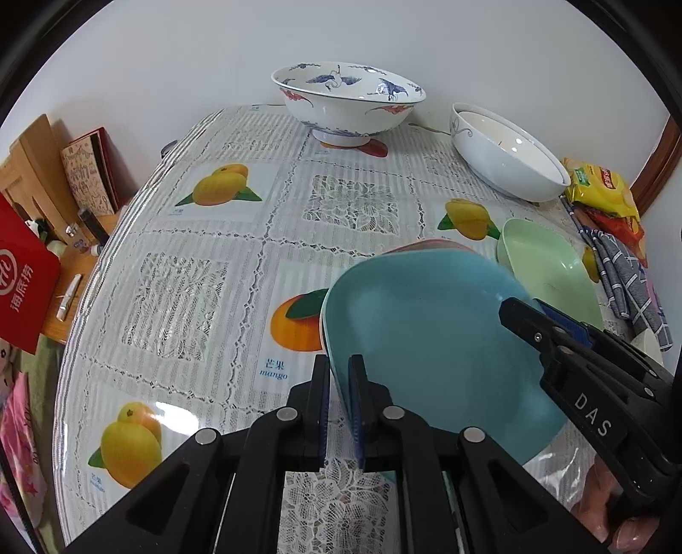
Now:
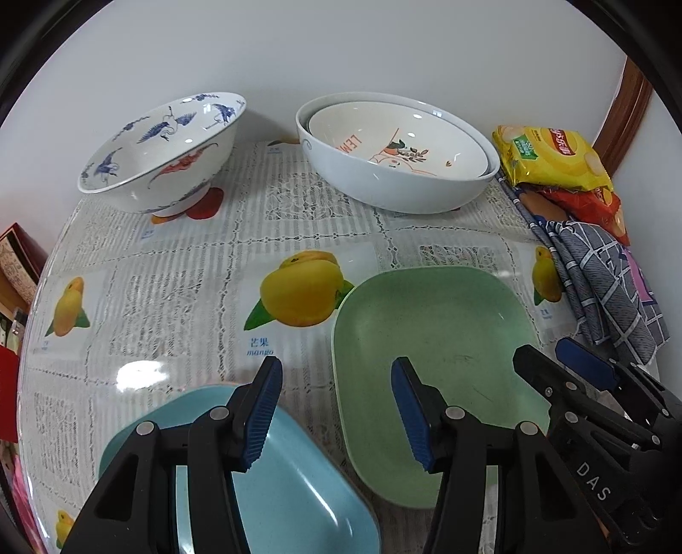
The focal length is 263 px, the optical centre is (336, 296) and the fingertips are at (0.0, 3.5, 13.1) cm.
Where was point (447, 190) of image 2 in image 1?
[546, 187]
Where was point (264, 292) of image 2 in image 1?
[448, 210]
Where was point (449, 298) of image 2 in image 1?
[545, 249]
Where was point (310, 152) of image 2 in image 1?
[468, 138]
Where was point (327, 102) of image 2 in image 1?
[467, 108]
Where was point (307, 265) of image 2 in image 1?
[469, 205]
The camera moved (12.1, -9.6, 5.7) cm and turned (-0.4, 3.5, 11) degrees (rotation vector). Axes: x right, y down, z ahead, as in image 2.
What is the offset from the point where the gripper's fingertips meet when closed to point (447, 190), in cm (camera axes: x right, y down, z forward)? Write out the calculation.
Same point in image 1: (546, 187)
Lens distortion: too large to triangulate
Depth ~ 16.9 cm
Right of the camera ~ 8.1 cm
Down from the camera ~ -7.8 cm
Offset = (right, down, depth) - fingertips = (8.1, -7.8, 16.9) - (0.0, 3.5, 13.1) = (8.1, -11.3, 3.8) cm
Between the fingers? no
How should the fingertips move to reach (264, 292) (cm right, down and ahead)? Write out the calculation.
Same point in image 1: (448, 210)
Lens distortion: too large to triangulate
Depth ~ 17.0 cm
Right of the camera ~ -4.8 cm
Down from the camera ~ -0.3 cm
Offset = (right, down, depth) - fingertips = (-4.8, -0.3, 17.0) - (0.0, 3.5, 13.1) = (-4.8, -3.8, 3.9) cm
Between the fingers? no
